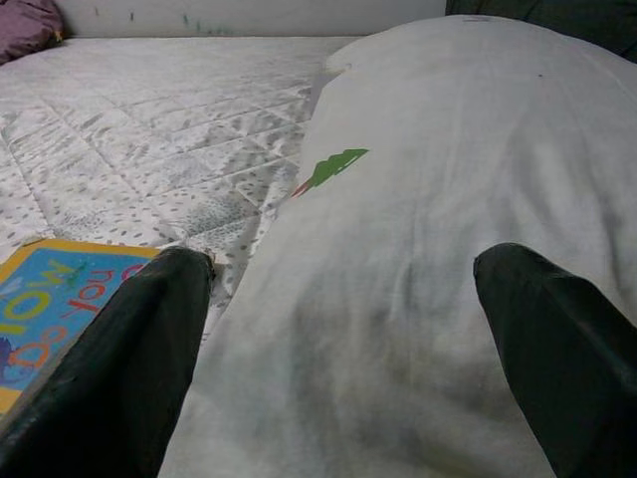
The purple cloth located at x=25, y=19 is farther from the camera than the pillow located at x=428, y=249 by 108.0 centimeters.
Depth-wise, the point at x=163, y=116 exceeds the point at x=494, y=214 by 53.6 centimeters.
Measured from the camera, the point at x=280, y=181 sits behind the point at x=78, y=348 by 45.0 centimeters.
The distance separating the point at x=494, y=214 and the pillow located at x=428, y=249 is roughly 3.3 centimeters.
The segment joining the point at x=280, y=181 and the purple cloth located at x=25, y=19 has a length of 128.5 centimeters.
